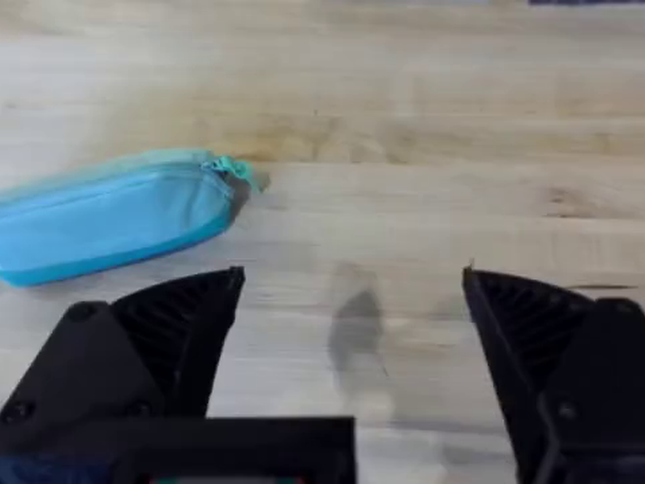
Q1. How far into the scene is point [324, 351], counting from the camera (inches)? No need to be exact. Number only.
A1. 16

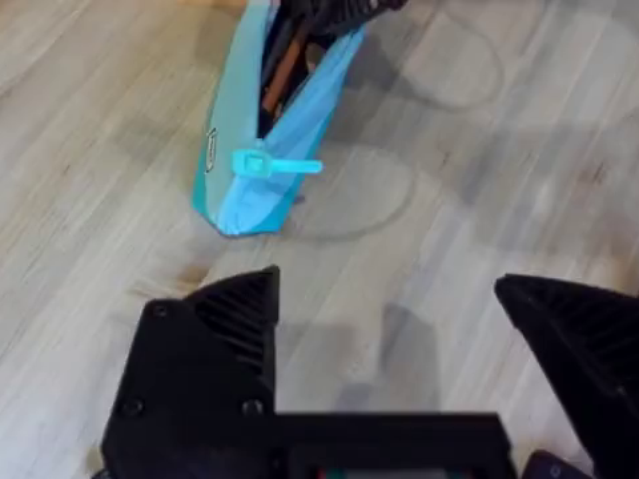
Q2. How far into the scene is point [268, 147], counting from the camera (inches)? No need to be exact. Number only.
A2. 13

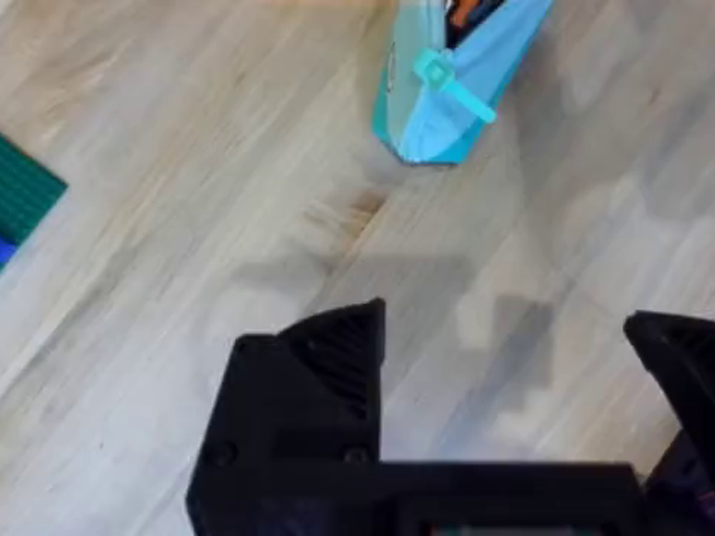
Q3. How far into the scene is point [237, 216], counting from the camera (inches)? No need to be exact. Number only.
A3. 16

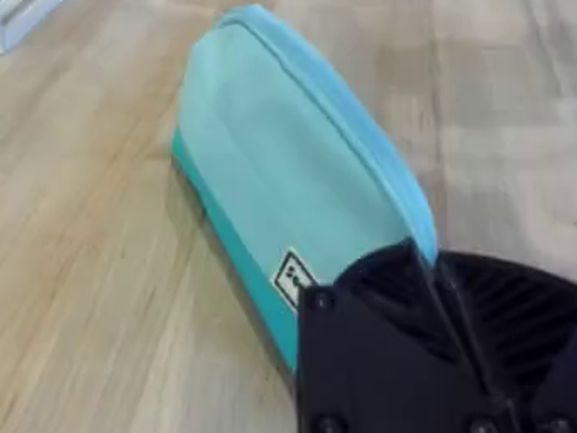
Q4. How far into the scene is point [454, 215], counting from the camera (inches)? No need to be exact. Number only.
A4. 14

